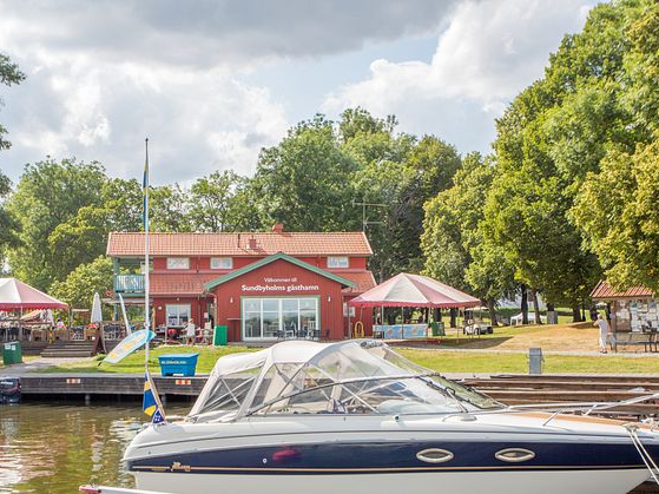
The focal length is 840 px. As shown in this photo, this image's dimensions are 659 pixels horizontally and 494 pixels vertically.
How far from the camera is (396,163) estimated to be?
246 ft

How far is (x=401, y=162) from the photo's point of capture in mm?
78274

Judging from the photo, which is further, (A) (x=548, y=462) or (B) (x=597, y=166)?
(B) (x=597, y=166)

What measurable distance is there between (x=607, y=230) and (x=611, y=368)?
5.80 metres

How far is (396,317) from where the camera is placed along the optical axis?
2696 inches

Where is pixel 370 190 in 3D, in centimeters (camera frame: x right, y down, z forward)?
(324, -445, 6640)

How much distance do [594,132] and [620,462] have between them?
28.8 m

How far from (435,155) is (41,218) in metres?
36.1

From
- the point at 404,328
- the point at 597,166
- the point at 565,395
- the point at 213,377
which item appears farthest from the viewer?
the point at 404,328

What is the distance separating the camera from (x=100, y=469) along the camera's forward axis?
16.1 meters

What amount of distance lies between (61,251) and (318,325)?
3750 centimetres

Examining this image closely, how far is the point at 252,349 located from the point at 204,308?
1079 centimetres

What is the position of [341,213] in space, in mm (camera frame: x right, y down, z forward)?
(899, -2534, 64757)

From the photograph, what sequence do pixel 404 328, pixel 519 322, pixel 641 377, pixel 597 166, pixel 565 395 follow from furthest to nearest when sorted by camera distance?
pixel 519 322, pixel 404 328, pixel 597 166, pixel 641 377, pixel 565 395

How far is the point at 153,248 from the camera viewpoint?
48057 mm

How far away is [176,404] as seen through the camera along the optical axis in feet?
86.7

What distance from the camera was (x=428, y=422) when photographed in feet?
34.2

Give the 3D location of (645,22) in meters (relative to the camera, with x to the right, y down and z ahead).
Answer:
(11.02, -7.82, 29.80)

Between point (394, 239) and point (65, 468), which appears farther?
point (394, 239)

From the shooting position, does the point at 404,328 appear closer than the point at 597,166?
No

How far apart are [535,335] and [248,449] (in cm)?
3159

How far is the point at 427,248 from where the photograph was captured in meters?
64.7

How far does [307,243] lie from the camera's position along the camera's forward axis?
50.3 meters
